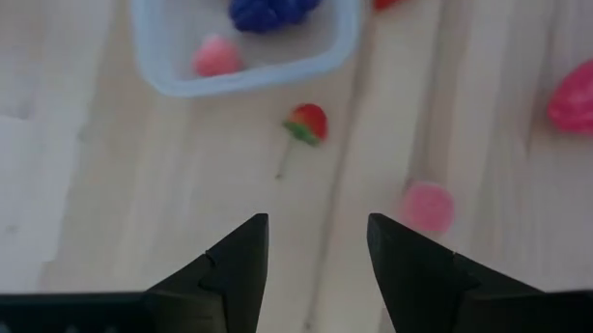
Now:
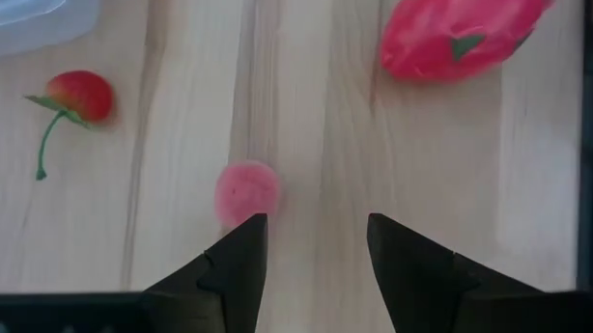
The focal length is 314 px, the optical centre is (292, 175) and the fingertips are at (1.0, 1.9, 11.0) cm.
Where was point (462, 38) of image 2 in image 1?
out of view
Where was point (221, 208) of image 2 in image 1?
[408, 217]
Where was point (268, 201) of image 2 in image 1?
[451, 215]
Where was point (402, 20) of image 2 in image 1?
[574, 86]
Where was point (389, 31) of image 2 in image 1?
[559, 94]
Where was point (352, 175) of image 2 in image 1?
[506, 200]
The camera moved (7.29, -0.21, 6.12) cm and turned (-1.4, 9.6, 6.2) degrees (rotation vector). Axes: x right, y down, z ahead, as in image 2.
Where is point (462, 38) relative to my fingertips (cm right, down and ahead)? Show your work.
Same point in image 1: out of view, so can't triangulate
Estimated depth ~ 12.1 cm
Right of the camera = (x - centre x) * depth / focal length = (462 - 292) * 12.1 / 314 = 6.6 cm
Down from the camera = (y - centre y) * depth / focal length = (38 - 175) * 12.1 / 314 = -5.3 cm
From the fingertips = (right, down, depth) - fingertips = (6.6, -5.3, 12.1) - (1.0, 1.9, 11.0) = (5.6, -7.2, 1.1) cm
Between the fingers? no
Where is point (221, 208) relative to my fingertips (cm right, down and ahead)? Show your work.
Same point in image 1: (408, 217)
Lens distortion: small
With the camera's turn undone = (408, 217) rotated by (1.4, -9.6, -6.2) degrees = (354, 198)
Disparity in x = 354 - 221 = 133 px
Pixels from centre = 354 - 292 = 62 px
Depth = (focal length * move right - pixels from centre * move ahead) / disparity = (314 * 7.29 - 62 * 6.12) / 133 = (2289.06 - 379.44) / 133 = 1909.62 / 133 = 14.4 cm
Right of the camera = (x - centre x) * depth / focal length = (221 - 292) * 14.4 / 314 = -3.3 cm
Down from the camera = (y - centre y) * depth / focal length = (208 - 175) * 14.4 / 314 = 1.5 cm
From the fingertips = (right, down, depth) - fingertips = (-3.3, 1.5, 14.4) - (1.0, 1.9, 11.0) = (-4.3, -0.4, 3.4) cm
Between the fingers? no
